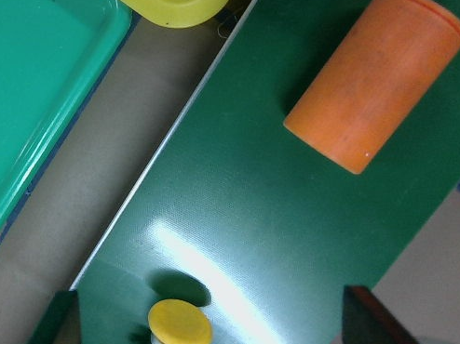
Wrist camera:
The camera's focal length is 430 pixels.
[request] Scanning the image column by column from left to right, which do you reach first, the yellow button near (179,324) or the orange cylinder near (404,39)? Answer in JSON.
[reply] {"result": "the yellow button"}
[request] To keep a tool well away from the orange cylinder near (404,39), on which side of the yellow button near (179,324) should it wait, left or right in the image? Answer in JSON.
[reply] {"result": "left"}
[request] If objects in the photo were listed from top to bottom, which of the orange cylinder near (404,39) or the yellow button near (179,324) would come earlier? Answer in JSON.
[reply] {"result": "the orange cylinder"}
